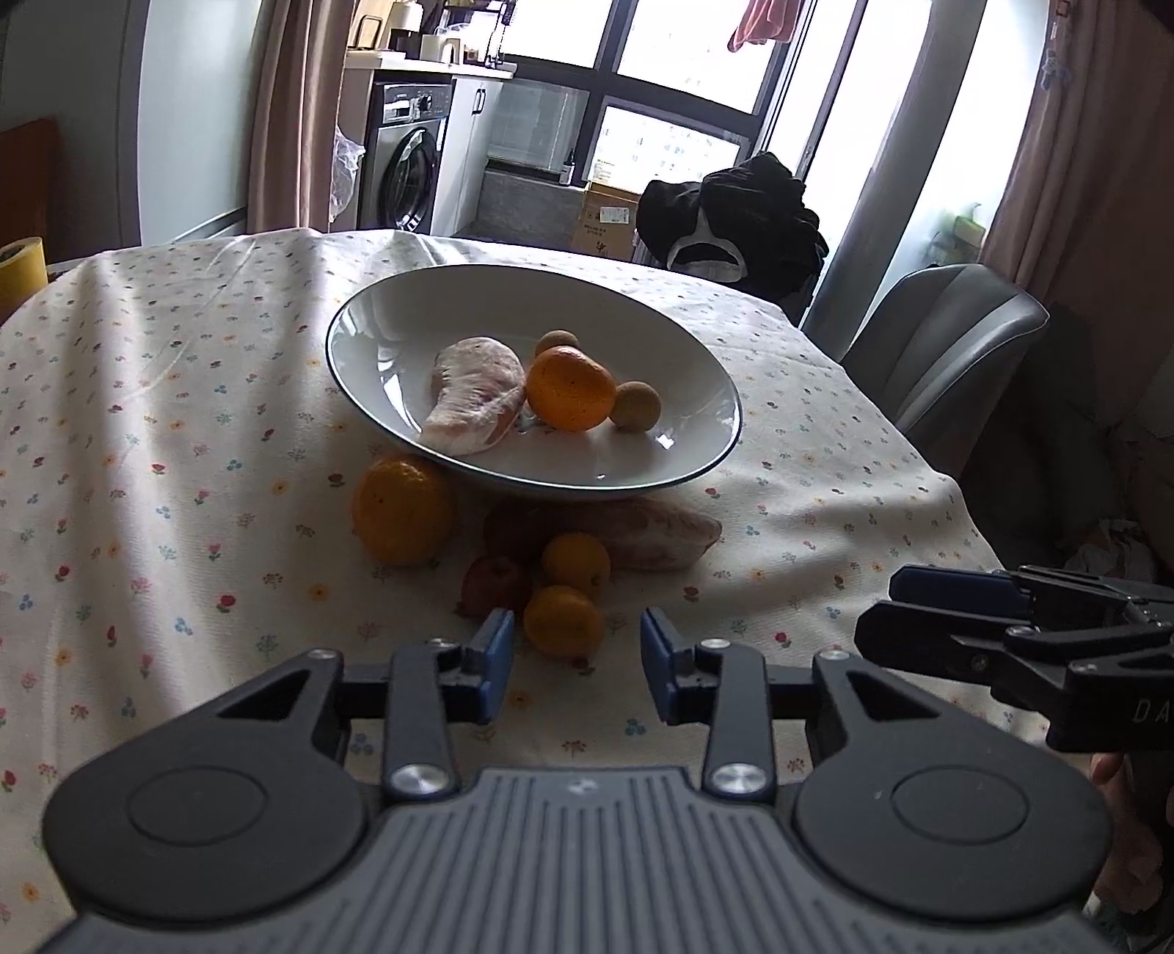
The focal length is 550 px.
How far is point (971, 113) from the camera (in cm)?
78.4
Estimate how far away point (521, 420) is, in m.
0.268
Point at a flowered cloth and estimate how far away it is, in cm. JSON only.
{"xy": [185, 452], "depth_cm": 20.1}
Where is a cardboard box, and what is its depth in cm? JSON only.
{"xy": [605, 233], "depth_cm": 227.6}
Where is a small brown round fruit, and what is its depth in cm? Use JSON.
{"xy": [637, 402], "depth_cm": 27.0}
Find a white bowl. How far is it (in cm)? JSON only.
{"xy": [385, 339], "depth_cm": 26.7}
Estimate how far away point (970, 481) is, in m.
1.120
